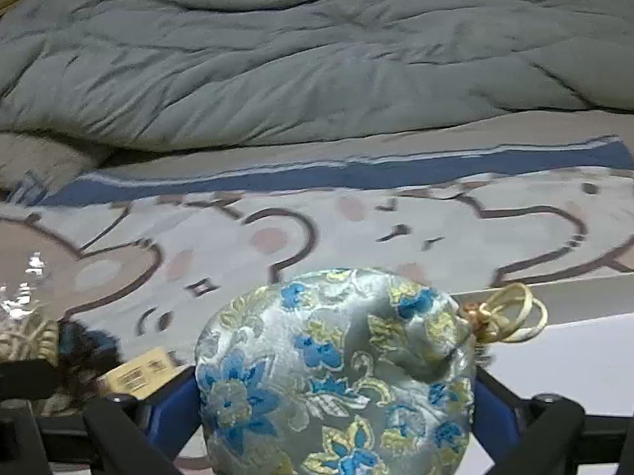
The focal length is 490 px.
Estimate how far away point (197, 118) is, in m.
0.737
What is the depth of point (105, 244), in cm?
57.8
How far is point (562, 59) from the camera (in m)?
0.690
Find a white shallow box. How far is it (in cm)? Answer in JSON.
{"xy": [623, 341], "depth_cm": 37.7}
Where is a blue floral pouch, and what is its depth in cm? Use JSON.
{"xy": [335, 382], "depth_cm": 11.7}
